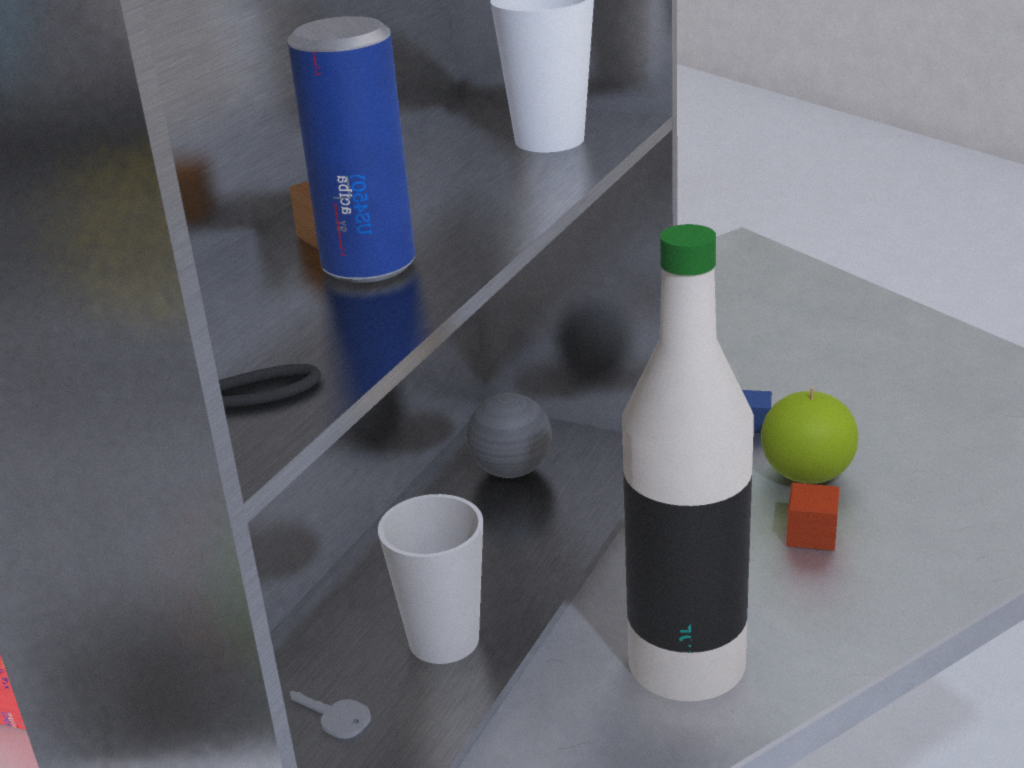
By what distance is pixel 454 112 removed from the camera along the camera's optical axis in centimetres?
96.4

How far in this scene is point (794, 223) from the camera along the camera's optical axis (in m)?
3.783

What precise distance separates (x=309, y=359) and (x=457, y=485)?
1.308ft

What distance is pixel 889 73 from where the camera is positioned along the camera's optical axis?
437.0cm

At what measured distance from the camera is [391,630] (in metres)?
0.882

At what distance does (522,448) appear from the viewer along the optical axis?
993mm

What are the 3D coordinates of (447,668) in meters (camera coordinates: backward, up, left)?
(-0.845, -0.184, 0.042)

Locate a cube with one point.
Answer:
(812, 516)

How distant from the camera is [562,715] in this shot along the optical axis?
2.677 ft

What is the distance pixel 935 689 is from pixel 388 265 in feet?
5.577

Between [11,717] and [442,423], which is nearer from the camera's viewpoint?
[11,717]

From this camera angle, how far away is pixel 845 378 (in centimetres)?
115.1

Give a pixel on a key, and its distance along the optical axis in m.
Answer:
(338,715), 0.810 m

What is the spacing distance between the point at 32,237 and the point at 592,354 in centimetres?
60.8

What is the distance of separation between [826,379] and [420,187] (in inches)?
18.77

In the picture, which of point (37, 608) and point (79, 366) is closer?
point (79, 366)

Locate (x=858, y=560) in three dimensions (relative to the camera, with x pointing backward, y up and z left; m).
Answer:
(-0.930, -0.126, -0.247)

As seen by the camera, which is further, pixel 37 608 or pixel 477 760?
pixel 477 760

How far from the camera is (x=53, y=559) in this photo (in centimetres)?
60.2
